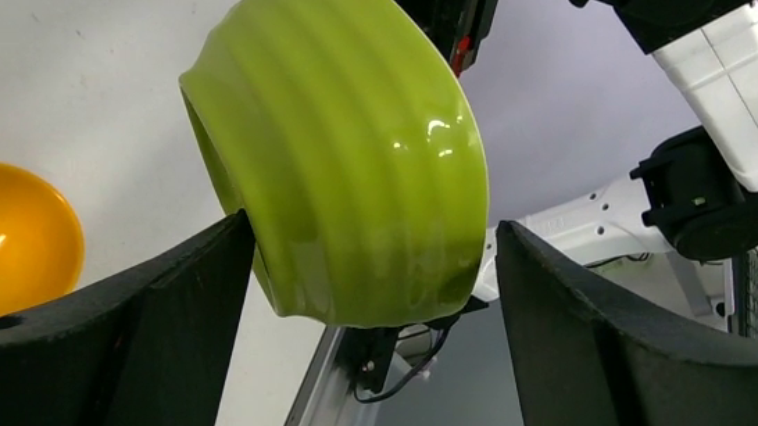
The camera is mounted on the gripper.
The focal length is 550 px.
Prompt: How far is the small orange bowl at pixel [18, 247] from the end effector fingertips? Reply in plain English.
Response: Right now, the small orange bowl is 33.4 centimeters from the gripper tips.

